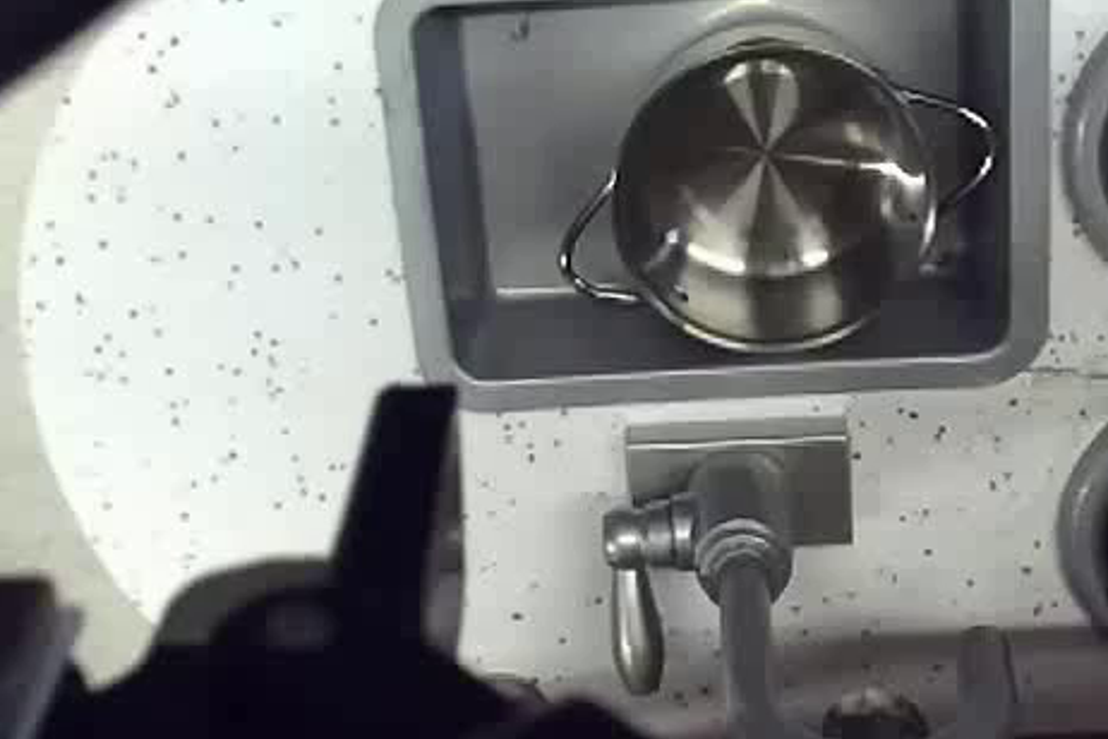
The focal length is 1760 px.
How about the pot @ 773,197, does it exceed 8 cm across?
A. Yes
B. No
A

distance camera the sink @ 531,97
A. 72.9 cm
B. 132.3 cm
A

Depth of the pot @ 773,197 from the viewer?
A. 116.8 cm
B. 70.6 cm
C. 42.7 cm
B

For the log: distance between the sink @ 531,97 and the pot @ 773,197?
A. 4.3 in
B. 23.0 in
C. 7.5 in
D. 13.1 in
A

